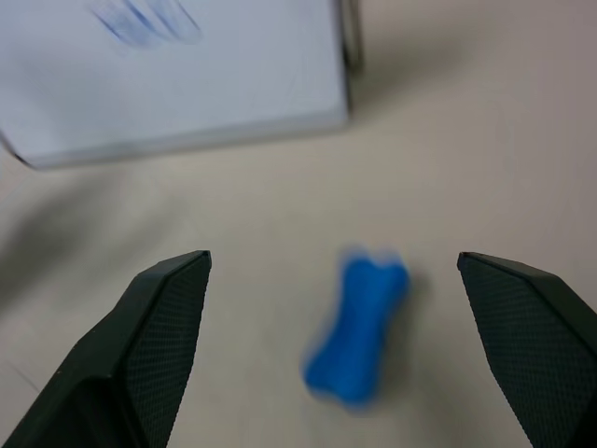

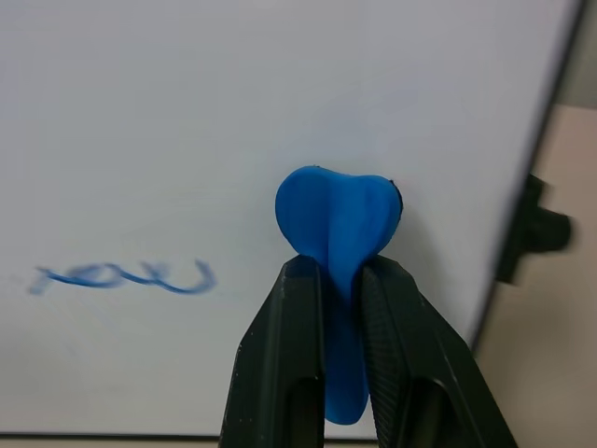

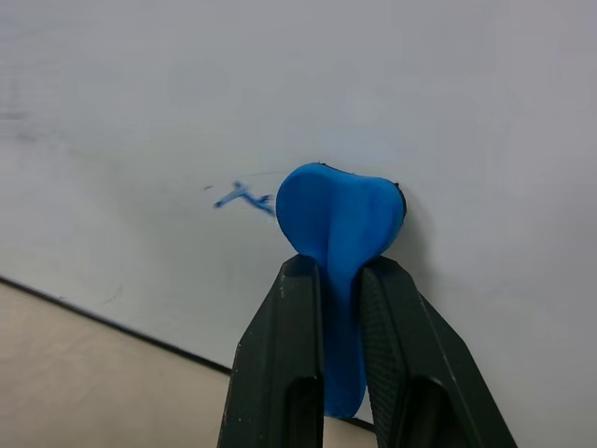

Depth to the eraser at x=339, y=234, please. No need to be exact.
9 centimeters
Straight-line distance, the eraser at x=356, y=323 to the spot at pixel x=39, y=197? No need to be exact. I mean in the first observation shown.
30 centimeters
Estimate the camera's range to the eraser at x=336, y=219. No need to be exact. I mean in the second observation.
9 centimeters
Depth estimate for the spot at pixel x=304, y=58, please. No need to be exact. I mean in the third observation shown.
9 centimeters
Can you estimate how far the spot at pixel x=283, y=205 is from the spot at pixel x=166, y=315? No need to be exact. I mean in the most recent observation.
10 centimeters
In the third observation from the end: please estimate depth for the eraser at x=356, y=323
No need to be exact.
17 centimeters
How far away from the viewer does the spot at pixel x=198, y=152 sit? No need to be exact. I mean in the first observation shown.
30 centimeters
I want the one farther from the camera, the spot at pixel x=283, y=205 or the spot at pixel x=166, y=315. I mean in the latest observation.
The spot at pixel x=166, y=315
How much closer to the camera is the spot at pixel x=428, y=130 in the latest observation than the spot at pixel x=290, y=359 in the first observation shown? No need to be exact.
9 centimeters
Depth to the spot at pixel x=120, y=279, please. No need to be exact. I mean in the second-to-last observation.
12 centimeters
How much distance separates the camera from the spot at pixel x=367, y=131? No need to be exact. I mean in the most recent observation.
10 centimeters
